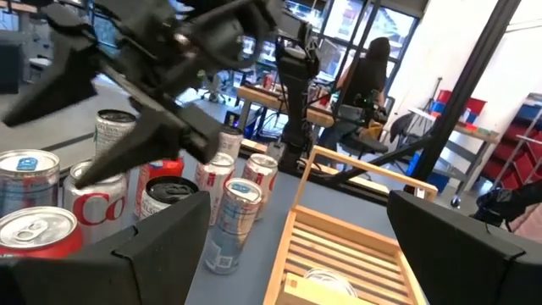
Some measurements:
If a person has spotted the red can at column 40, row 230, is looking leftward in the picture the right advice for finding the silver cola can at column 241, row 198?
no

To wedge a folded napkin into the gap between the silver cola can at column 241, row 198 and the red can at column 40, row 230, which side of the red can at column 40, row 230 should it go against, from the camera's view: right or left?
right

